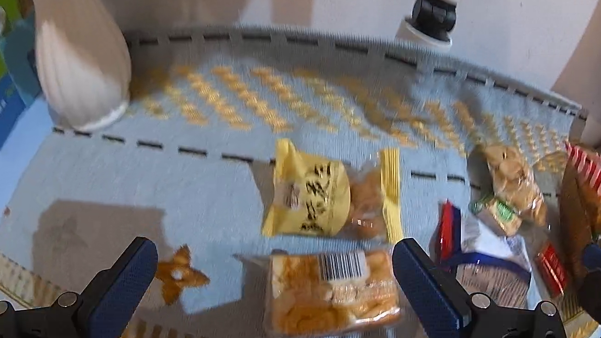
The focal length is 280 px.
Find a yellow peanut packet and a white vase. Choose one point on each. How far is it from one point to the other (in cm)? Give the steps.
Yellow peanut packet: pixel (317, 200), depth ≈ 17.0 cm
White vase: pixel (83, 59), depth ≈ 17.5 cm
Gap in the image plane ≈ 20.6 cm
Depth gap = 17.5 − 17.0 = 0.5 cm
Total distance = √(gap in the image plane² + depth gap²) = √(20.6² + 0.5²) = 20.6 cm
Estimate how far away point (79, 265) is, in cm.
15.7
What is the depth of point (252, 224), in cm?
19.6
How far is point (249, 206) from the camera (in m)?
0.205
